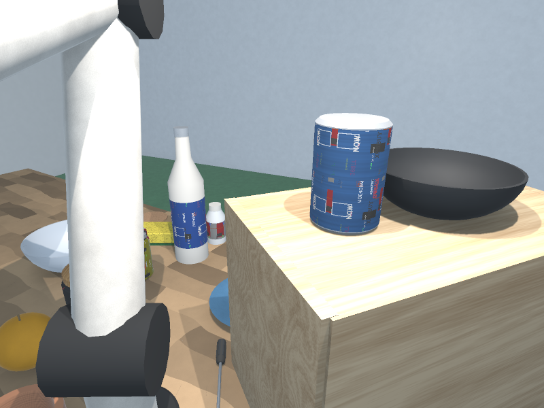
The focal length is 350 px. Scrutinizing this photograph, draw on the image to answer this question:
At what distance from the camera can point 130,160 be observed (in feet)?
1.10

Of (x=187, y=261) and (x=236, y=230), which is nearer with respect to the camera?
(x=236, y=230)

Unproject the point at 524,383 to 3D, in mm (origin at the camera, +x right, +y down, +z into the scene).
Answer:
(294, 210, 409)

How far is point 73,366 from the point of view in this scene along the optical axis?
320mm

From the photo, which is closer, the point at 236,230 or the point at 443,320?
the point at 443,320

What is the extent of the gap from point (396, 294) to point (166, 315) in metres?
0.26

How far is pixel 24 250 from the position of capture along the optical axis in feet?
2.39

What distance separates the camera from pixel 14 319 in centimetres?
51.4

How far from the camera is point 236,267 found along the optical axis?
42.9cm

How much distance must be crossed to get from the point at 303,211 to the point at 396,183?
0.348 ft

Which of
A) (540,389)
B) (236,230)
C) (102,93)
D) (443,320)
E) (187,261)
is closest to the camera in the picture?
(443,320)

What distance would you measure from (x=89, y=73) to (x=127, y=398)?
1.044 feet

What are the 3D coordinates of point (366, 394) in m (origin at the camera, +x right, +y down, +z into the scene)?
(0.076, 0.155, 0.284)

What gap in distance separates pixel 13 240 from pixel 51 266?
0.29m

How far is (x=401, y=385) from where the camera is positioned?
30.1 cm

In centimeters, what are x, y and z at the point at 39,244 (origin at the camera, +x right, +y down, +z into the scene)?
(-52.4, 9.1, 78.8)

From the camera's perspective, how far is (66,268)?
539 millimetres

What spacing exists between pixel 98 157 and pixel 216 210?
537 millimetres

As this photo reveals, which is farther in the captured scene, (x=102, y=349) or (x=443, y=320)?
(x=102, y=349)

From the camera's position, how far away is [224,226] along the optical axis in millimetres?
877

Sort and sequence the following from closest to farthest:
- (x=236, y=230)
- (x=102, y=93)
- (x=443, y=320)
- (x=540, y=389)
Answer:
(x=443, y=320) < (x=102, y=93) < (x=236, y=230) < (x=540, y=389)

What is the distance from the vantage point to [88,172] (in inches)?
12.52

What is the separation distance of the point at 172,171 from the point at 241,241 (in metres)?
0.40
